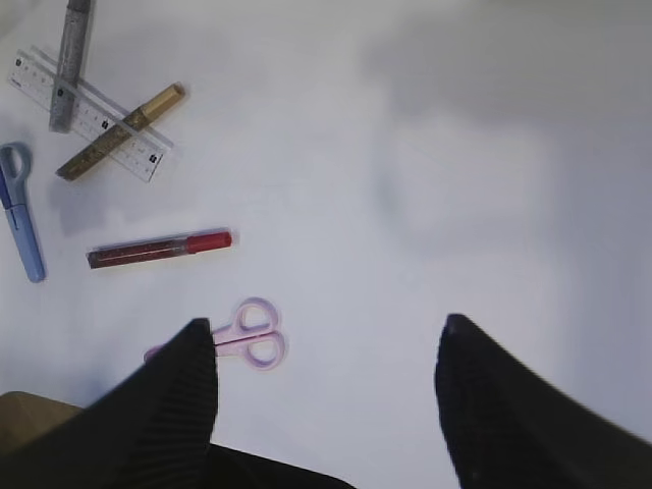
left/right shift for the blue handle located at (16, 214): 262 mm to the left.
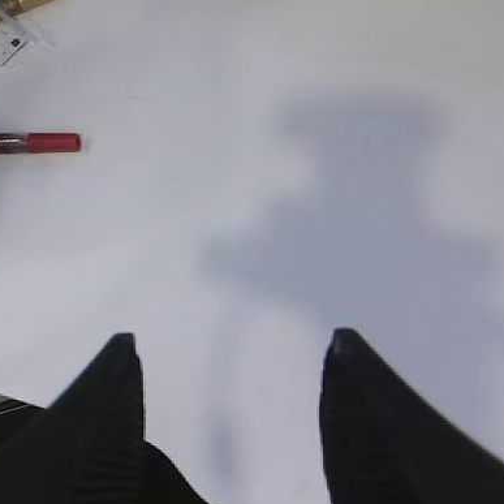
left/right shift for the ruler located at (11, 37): 144 mm to the left.
